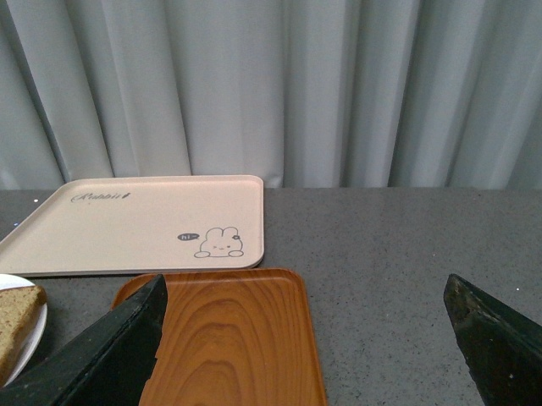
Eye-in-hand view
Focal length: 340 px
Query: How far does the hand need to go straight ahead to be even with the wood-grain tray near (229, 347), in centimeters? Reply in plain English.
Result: About 15.0 cm.
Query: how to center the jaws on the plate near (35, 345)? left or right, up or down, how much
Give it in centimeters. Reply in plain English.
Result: Adjust 23.7 cm left and 21.0 cm down.
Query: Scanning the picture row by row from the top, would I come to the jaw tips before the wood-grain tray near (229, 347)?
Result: Yes.
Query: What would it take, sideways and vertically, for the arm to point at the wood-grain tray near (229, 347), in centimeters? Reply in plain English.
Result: Shift it 5.1 cm left and 22.7 cm down.
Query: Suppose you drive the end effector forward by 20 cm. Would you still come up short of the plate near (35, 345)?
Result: no
